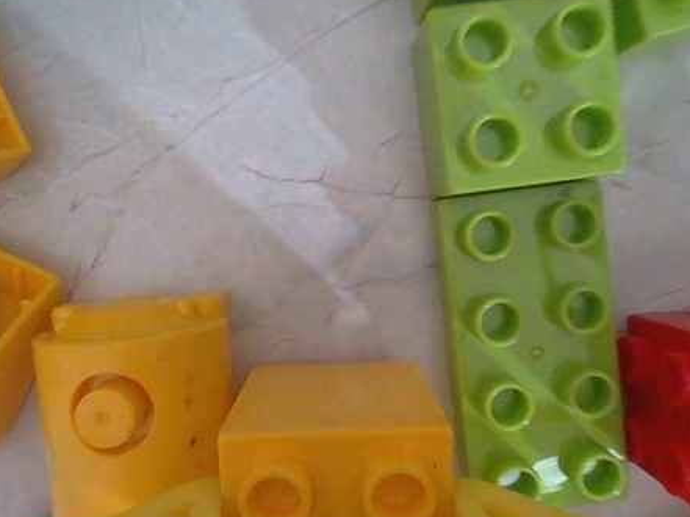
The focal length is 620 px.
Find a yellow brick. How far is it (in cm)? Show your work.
Location: (335, 451)
Endpoints: (224, 508), (451, 502)
Apparent size = sqrt((451 - 224)^2 + (508 - 502)^2) = 227 px
Actual size ≈ 3.0 cm
Depth = focal length * actual size / apparent size = 620 * 3.0 / 227 = 8.2 cm
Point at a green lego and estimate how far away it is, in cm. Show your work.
Location: (517, 75)
Endpoints: (507, 0), (530, 184)
Apparent size = sqrt((530 - 507)^2 + (184 - 0)^2) = 185 px
Actual size ≈ 3.0 cm
Depth = focal length * actual size / apparent size = 620 * 3.0 / 185 = 10.1 cm
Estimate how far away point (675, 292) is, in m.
0.128
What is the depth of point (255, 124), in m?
0.123
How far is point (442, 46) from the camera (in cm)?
10.4
